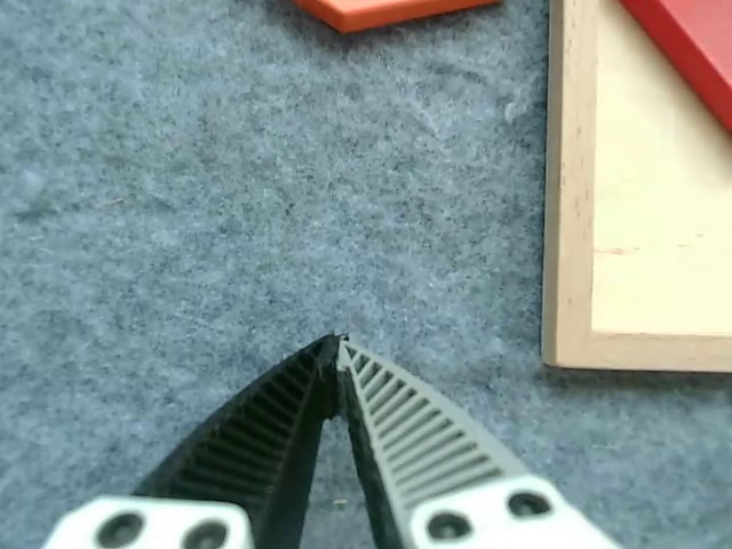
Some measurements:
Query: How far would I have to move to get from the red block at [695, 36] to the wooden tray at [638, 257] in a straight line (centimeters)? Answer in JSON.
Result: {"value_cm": 5.8}
